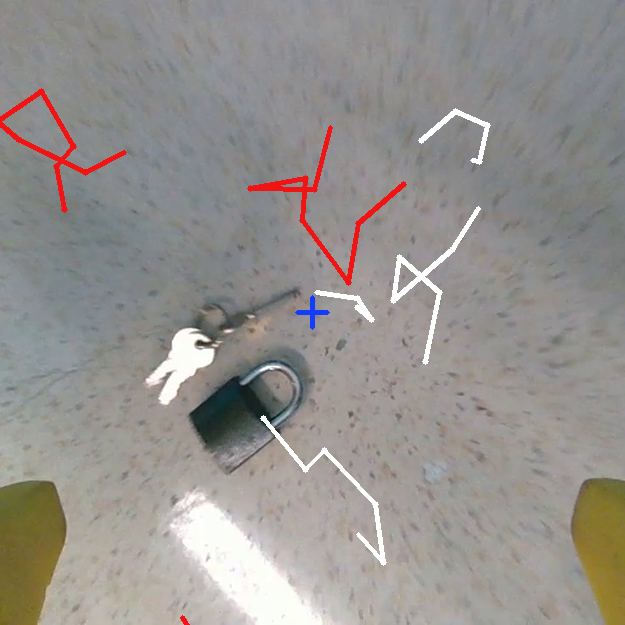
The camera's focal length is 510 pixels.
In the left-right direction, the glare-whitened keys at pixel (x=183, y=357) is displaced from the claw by 5.9 centimetres to the left.
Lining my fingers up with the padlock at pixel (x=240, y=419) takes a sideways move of 3.1 centimetres to the left.
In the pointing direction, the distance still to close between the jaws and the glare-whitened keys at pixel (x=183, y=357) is 13.2 centimetres.
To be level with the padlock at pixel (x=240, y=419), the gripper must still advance 10.5 centimetres.
